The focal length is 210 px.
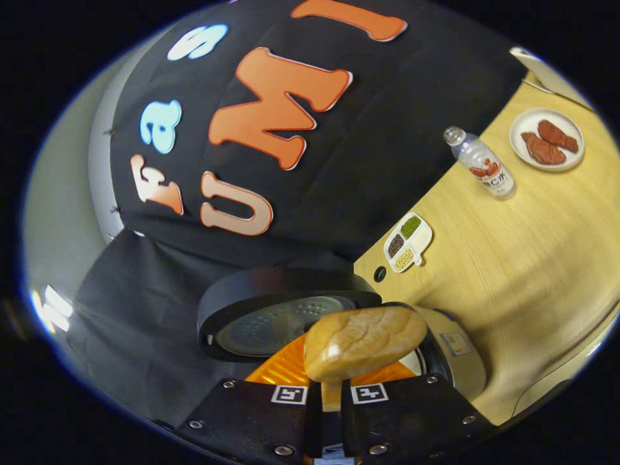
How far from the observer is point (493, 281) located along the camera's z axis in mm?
259

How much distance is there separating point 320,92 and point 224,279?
51.5 centimetres

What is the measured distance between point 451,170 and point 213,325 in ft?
2.223

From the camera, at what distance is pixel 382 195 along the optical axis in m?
0.618

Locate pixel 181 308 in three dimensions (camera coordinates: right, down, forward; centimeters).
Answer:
(-66.6, 42.8, 84.6)

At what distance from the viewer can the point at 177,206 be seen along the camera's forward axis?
742mm

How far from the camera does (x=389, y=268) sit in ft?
2.040

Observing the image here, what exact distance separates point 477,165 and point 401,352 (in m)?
0.355

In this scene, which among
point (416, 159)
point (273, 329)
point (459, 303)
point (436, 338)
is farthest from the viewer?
point (416, 159)

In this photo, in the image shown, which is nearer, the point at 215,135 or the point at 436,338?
the point at 436,338

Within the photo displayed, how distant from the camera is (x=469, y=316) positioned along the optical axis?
0.276 metres

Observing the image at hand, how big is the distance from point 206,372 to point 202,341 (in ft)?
3.139

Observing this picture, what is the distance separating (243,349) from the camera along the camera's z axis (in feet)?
0.806

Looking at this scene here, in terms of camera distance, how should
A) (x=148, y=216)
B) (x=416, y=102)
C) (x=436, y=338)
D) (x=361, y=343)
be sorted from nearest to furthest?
(x=361, y=343), (x=436, y=338), (x=416, y=102), (x=148, y=216)

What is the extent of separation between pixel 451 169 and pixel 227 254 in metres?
0.949

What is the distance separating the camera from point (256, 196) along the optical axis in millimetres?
676

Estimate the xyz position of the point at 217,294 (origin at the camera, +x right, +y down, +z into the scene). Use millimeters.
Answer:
(-83, 61, 165)

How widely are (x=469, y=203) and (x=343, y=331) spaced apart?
50.1 cm

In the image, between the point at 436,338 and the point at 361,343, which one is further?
the point at 436,338

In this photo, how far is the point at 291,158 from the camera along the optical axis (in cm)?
56.1

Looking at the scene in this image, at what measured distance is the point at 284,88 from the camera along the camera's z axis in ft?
1.339

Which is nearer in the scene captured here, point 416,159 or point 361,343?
point 361,343

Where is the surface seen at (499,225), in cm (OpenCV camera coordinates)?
(37.5, -2.0, 28.5)
